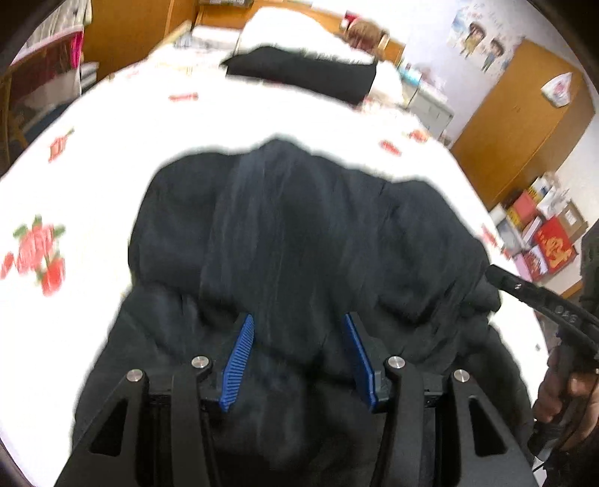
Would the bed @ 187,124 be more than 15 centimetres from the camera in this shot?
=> yes
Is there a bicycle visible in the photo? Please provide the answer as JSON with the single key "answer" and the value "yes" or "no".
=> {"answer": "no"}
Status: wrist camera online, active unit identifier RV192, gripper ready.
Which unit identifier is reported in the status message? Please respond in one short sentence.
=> The reported unit identifier is RV192.
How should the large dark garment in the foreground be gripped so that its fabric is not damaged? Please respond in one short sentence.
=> It should be gripped gently by a thick fold of fabric, without pinching hard or dragging it.
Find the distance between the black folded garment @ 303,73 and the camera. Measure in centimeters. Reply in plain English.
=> 60.5 centimetres.
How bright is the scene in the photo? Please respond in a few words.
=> Brightly lit
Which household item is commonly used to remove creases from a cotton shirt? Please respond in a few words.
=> A clothes iron
